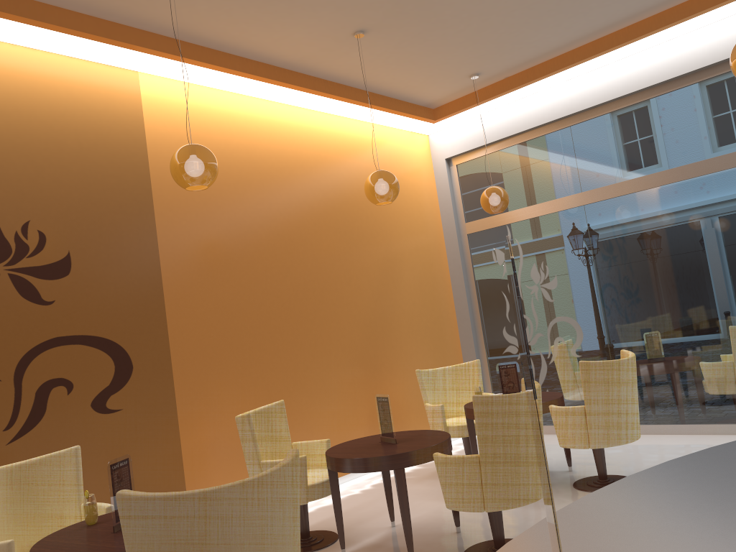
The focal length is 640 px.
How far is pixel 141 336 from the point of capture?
16.3ft

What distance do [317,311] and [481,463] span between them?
306cm

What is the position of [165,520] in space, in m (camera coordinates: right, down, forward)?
(-0.71, 0.86, 2.23)

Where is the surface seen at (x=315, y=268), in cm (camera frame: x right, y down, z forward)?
(-53, -8, 643)

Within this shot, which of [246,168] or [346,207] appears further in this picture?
[346,207]

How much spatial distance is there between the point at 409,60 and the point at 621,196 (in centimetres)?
265

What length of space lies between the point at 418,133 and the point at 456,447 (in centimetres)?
390

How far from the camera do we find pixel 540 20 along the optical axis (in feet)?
18.8

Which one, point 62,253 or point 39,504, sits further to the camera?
point 62,253

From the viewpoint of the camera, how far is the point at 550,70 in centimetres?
666

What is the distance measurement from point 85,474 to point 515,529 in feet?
9.88

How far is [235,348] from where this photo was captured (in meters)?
5.58

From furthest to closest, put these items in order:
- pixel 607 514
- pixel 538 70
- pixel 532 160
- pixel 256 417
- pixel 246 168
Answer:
1. pixel 532 160
2. pixel 538 70
3. pixel 246 168
4. pixel 256 417
5. pixel 607 514

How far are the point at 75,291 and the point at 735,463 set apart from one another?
4451 millimetres

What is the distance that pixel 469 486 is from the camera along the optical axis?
12.0ft

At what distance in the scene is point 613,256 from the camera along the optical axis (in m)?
6.80

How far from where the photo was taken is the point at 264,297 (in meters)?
5.90

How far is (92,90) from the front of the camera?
5002 mm

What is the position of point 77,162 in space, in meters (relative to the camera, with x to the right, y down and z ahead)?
(-2.20, -0.86, 4.82)

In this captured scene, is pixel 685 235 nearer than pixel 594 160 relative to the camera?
Yes

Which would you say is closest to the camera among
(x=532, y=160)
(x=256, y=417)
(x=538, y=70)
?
(x=256, y=417)

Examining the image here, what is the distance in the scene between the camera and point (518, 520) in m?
4.49

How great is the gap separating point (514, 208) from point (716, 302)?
7.93 ft
